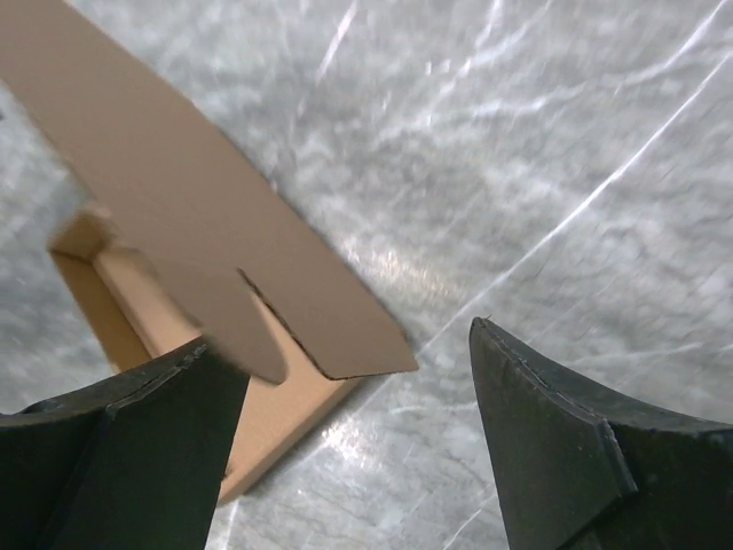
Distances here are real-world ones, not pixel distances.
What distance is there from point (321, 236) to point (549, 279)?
13.1 centimetres

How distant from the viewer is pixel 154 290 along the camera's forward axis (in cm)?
29.3

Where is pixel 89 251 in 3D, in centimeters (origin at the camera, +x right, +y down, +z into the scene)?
(-19.4, -1.4, 30.4)

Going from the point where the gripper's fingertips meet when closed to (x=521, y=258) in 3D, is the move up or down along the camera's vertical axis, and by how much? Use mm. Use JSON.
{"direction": "up", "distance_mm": 26}

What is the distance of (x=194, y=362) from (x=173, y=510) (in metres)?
0.031

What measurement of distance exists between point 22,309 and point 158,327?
0.123 m

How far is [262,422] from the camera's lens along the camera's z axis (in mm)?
254

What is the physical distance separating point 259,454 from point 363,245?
4.95 inches

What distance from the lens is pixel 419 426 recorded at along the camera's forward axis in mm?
233

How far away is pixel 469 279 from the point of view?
0.242 m

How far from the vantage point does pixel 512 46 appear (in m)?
0.264

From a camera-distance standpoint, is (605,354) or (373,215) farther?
(373,215)

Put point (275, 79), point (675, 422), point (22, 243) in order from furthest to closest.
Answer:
1. point (22, 243)
2. point (275, 79)
3. point (675, 422)

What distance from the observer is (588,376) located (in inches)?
8.54

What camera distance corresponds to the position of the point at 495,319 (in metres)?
0.234

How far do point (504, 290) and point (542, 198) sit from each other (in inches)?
2.12

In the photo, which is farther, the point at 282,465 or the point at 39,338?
the point at 39,338

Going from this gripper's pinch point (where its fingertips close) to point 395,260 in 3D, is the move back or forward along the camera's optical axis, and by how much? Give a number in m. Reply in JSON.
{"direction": "forward", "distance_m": 0.106}

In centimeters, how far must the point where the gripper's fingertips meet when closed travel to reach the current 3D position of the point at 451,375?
10.2

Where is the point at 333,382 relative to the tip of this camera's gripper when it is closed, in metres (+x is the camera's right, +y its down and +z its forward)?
(-0.017, 0.040, 0.092)

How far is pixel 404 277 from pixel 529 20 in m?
0.171

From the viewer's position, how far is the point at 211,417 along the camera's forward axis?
0.370 feet

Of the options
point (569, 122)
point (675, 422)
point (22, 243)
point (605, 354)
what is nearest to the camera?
point (675, 422)

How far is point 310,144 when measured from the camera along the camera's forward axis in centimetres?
28.7

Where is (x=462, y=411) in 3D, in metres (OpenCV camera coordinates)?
(0.044, 0.071, 0.229)

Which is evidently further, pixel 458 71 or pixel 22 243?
pixel 22 243

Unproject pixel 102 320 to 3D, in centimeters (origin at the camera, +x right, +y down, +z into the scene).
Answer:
(-16.9, 3.0, 27.7)
